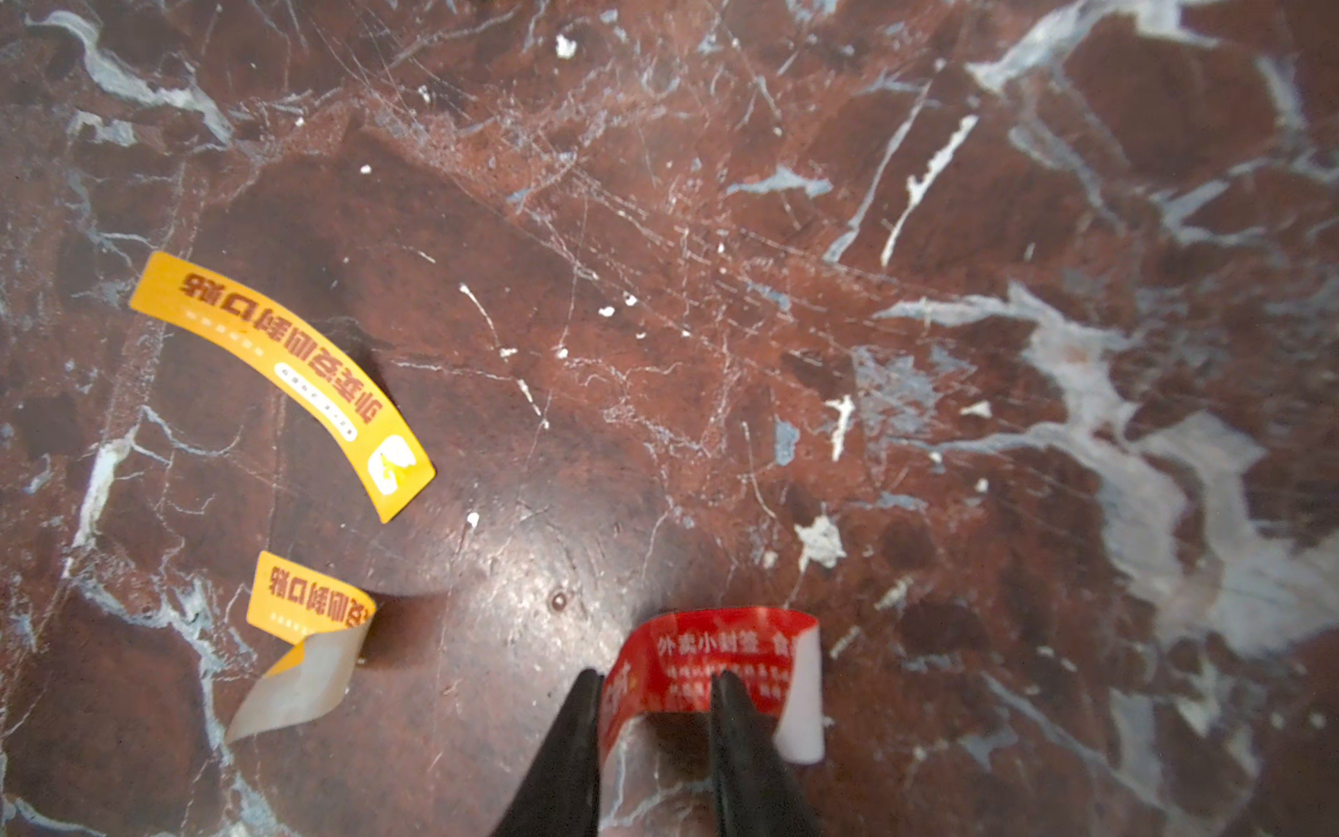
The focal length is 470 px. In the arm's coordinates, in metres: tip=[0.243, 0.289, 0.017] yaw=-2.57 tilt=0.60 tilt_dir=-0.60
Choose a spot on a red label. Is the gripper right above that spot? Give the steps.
Red label: at (716, 646)
Going straight down, the gripper lands at: (666, 674)
Gap right in the image ≈ 0.011 m
Gap up in the image ≈ 0.006 m
Image right, in the arm's axes = (cos(yaw), sin(yaw)) = (cos(-2.57), sin(-2.57)) = (-0.841, -0.541)
Image up, in the arm's axes = (-sin(yaw), cos(yaw)) = (0.541, -0.841)
Move = gap right × image right + gap up × image up = 0.011 × (-0.841, -0.541) + 0.006 × (0.541, -0.841) = (-0.006, -0.011) m
Target = tip + move = (0.243, 0.289) + (-0.006, -0.011) = (0.237, 0.278) m
Distance to move = √((-0.006)² + (-0.011)²) = 0.013 m
Lined up (within 0.02 m)? 0.013 < 0.02, so yes
